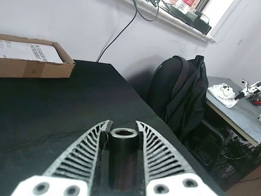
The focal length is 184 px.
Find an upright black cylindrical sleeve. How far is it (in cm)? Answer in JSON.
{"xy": [123, 157], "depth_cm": 11.7}
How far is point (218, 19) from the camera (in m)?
1.10
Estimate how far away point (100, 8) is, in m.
0.58
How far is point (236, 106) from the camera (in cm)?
121.2
